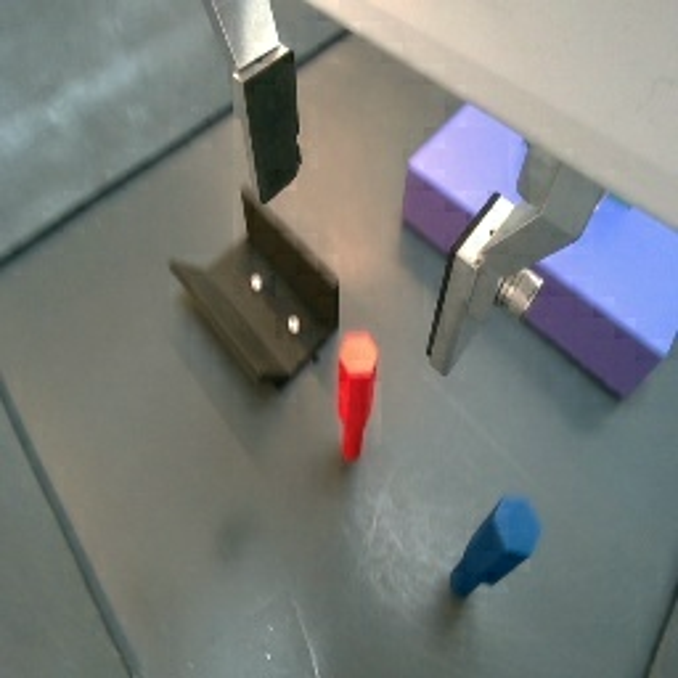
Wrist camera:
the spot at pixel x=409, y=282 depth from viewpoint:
39.1 centimetres
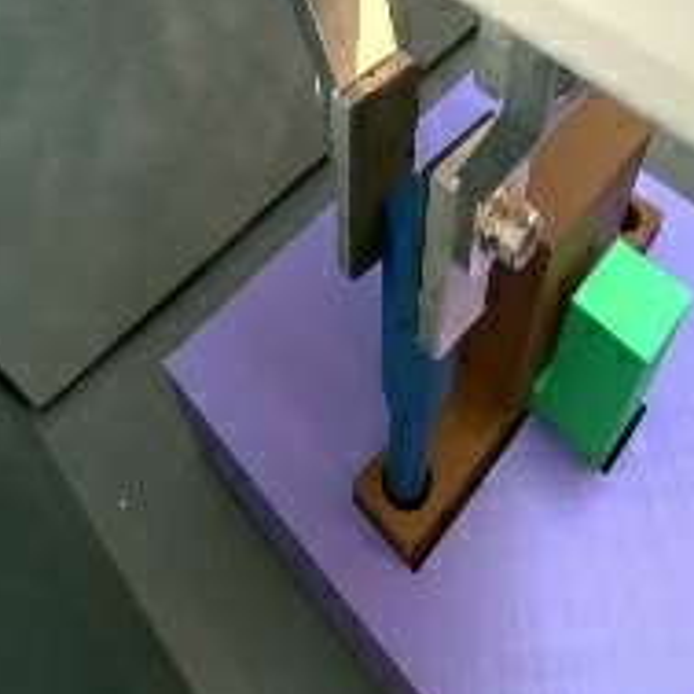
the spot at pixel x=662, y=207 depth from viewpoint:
28.7 centimetres
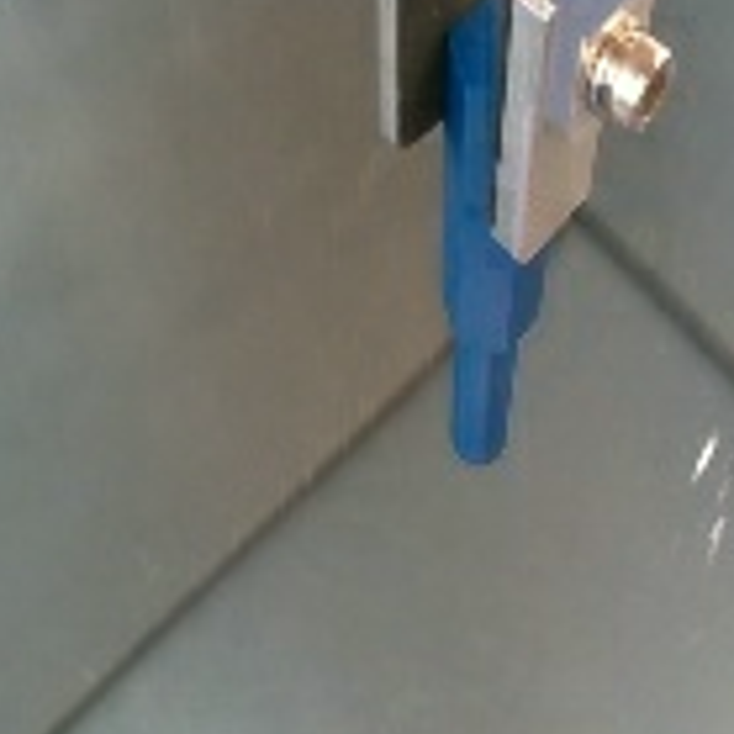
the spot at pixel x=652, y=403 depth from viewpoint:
40.1 centimetres
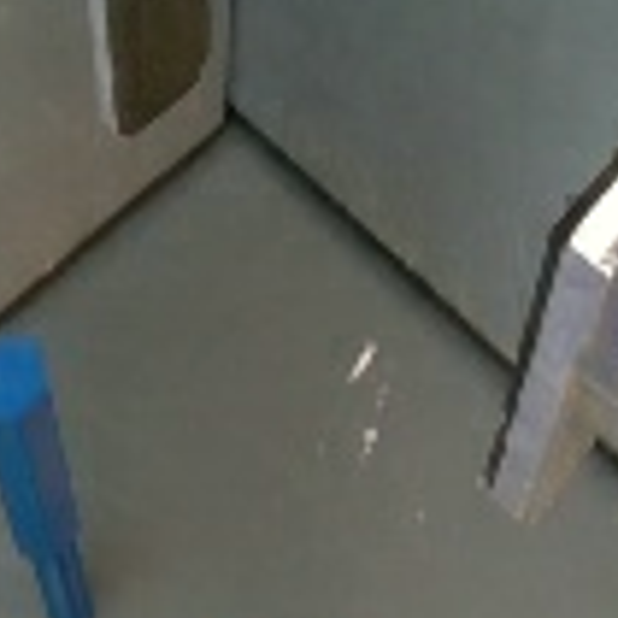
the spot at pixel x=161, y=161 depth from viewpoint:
42.8 centimetres
